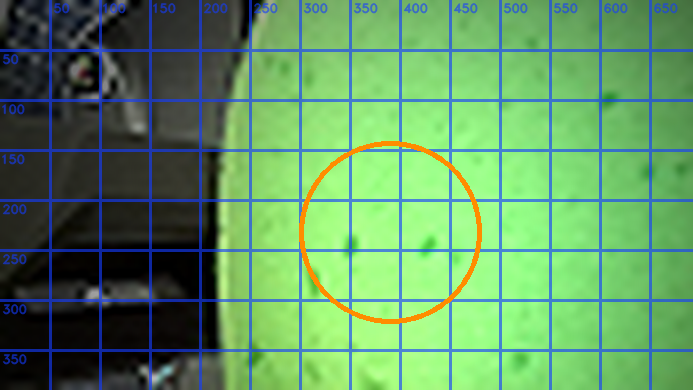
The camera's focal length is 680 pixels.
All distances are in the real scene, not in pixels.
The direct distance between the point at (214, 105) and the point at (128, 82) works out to 10.9 centimetres.
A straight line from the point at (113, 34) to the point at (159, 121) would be 10.3 centimetres long.
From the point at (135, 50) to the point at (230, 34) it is 11.1 centimetres.
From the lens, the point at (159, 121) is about 61.2 centimetres away.
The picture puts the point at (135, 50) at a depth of 63.1 centimetres.
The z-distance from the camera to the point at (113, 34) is 64.9 centimetres.
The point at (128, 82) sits 63.4 centimetres from the camera.
